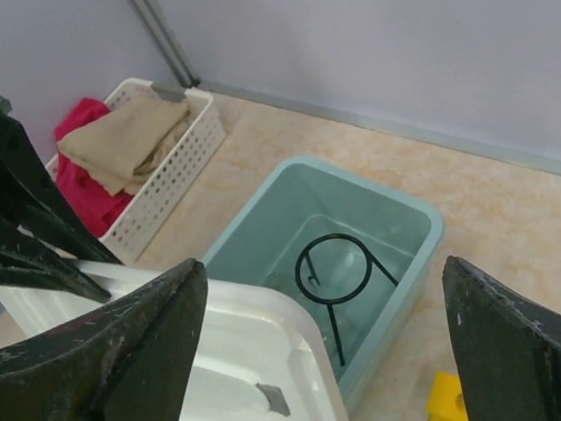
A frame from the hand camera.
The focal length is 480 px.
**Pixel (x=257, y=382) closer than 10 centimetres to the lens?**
No

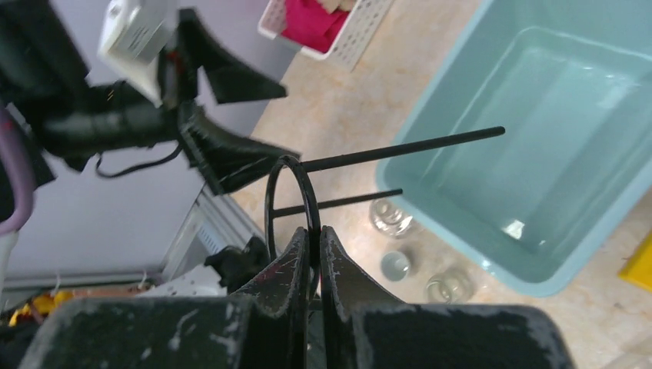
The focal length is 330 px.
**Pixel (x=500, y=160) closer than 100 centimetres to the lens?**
Yes

